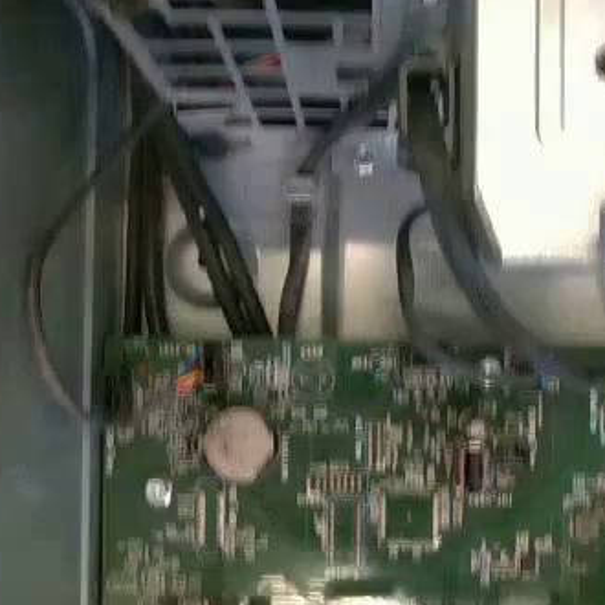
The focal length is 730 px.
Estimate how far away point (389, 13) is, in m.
0.146
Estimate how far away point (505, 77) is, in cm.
12.8
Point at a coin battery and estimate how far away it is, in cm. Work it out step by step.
Position in the image: (235, 440)
Opposite edges: (238, 406), (238, 483)
Apparent span = 483 − 406 = 77 px
True span ≈ 2.2 cm
Depth = focal length × true span ÷ apparent span = 730 × 2.2 ÷ 77 = 20.9 cm
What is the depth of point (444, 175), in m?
0.139
